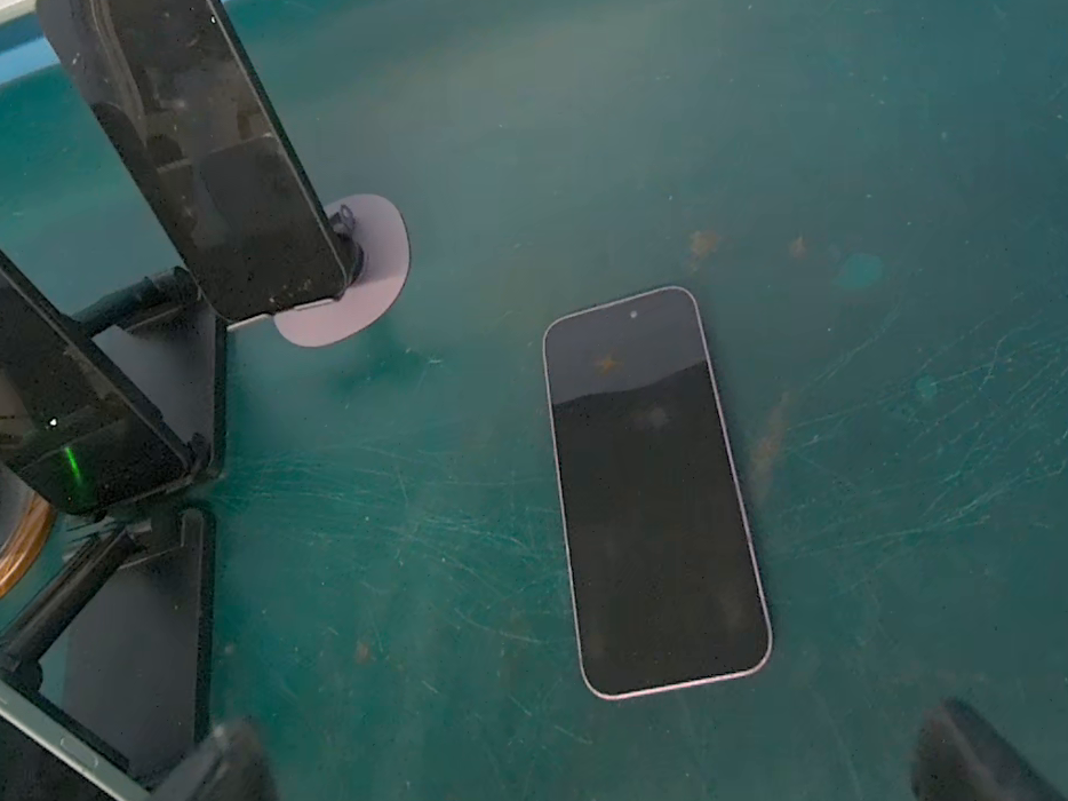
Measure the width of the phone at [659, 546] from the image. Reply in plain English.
A gripper closing on the phone at [659, 546] needs an opening of about 7.1cm.
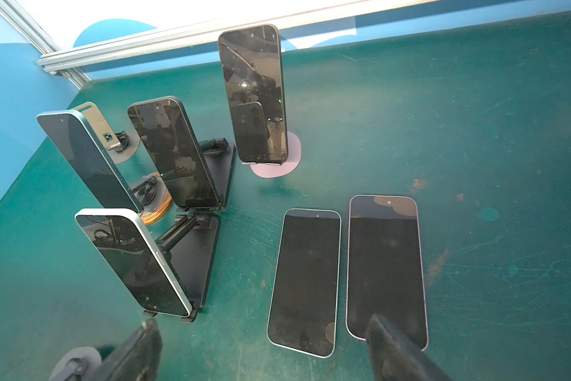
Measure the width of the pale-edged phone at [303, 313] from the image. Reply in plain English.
A gripper closing on the pale-edged phone at [303, 313] needs an opening of about 7.1cm.
